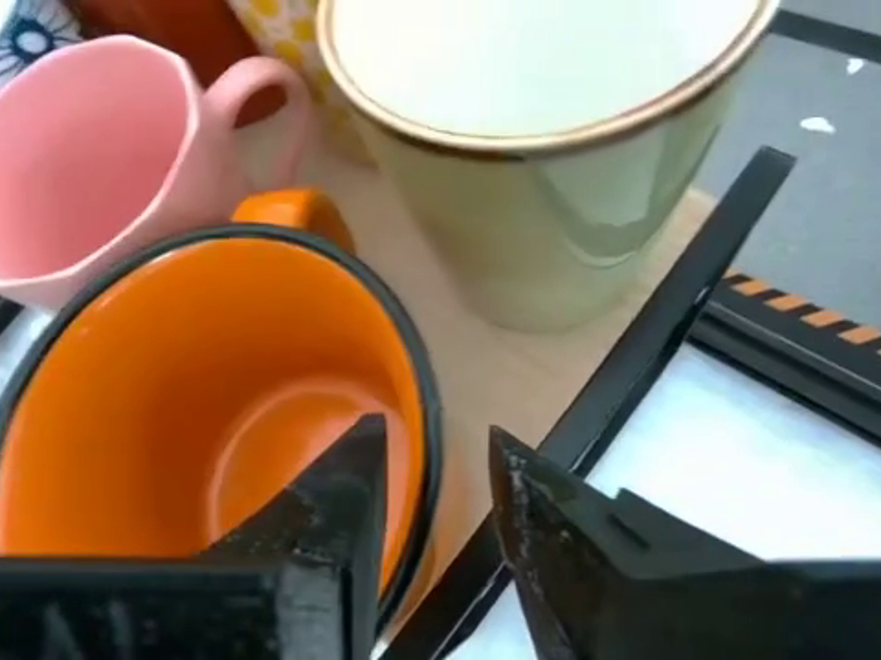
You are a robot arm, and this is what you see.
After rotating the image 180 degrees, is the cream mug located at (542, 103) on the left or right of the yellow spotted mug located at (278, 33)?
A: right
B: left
B
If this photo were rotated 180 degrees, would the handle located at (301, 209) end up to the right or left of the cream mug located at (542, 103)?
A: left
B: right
B
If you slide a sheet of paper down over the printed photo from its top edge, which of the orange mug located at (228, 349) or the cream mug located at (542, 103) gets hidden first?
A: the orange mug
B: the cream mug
B
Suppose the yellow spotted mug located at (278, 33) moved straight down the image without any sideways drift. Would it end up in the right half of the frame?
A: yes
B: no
B
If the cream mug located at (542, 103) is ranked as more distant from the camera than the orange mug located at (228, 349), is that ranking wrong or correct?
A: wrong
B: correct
A
